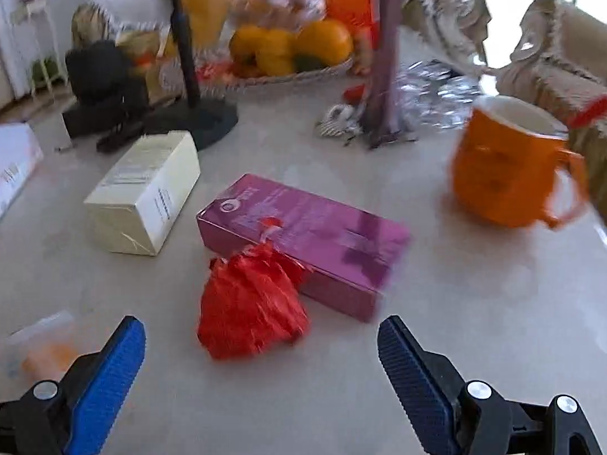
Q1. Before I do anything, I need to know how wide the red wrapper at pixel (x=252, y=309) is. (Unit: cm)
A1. 4.7 cm.

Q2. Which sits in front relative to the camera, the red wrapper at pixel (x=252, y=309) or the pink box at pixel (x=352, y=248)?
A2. The red wrapper.

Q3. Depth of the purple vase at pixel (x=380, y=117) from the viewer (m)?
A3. 0.318 m.

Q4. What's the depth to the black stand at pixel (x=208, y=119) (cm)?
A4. 35.3 cm.

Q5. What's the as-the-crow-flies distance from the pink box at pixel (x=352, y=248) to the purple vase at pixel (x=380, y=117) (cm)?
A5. 19.6 cm.

